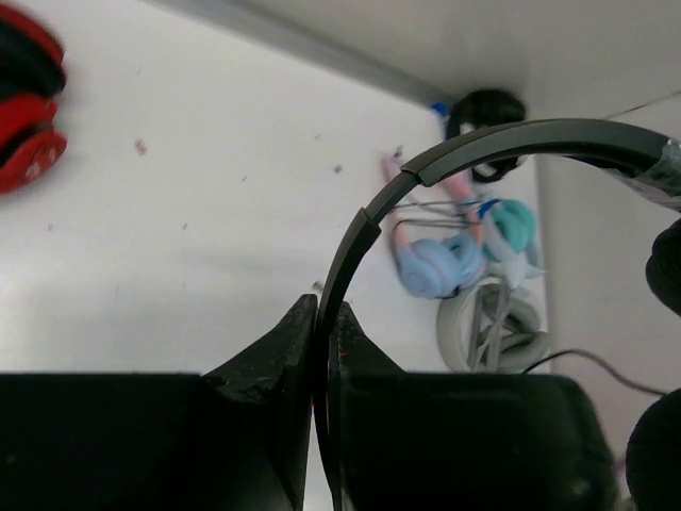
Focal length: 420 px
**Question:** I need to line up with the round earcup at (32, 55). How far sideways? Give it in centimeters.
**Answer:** Left: 23.5 centimeters.

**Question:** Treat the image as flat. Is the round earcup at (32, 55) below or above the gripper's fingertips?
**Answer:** Above.

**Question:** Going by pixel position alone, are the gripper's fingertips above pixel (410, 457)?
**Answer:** Yes.

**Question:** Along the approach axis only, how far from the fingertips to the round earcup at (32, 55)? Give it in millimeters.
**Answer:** 241 millimeters.

